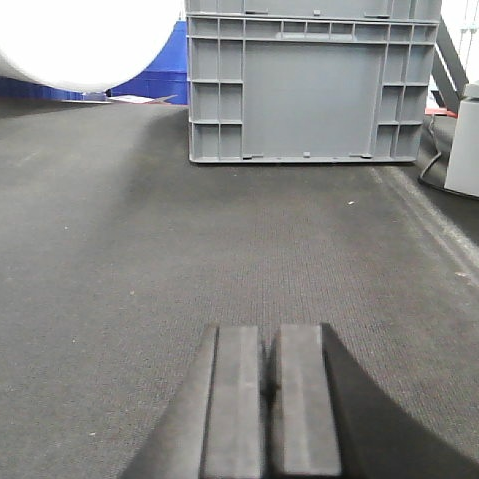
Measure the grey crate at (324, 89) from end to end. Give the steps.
Physical span ~ 37.6 cm
Endpoints: (190, 89), (426, 89)
Span in the image = 426 - 190 = 236 px
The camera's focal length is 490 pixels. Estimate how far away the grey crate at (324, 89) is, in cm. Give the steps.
Distance = focal length * physical span / span in the image = 490 * 37.6 / 236 = 78.1 cm
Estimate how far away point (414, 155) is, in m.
0.84
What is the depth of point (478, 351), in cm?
37.6
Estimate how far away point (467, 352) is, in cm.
37.5
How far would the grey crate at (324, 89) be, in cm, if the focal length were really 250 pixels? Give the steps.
Distance = focal length * physical span / span in the image = 250 * 37.6 / 236 = 39.8 cm
